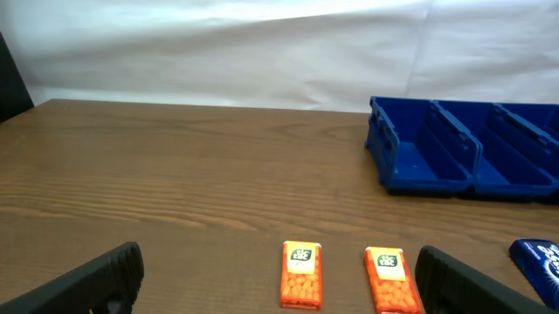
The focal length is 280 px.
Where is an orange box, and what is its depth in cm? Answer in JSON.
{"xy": [301, 269], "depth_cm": 26.8}
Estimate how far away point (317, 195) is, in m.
0.375
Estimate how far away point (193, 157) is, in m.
0.446
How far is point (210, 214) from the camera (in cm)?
34.3
